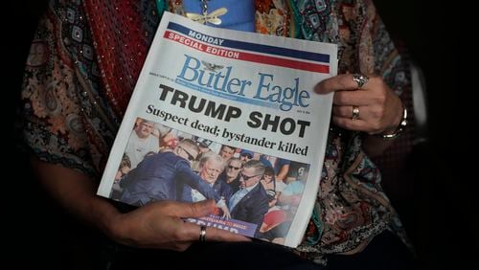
What's the distance from my viewpoint to the folded newspaper seen at (226, 127)?
Close to 4.5 ft.
For my lab report, what is the width of the folded newspaper seen at (226, 127)?
Close to 0.9 ft.
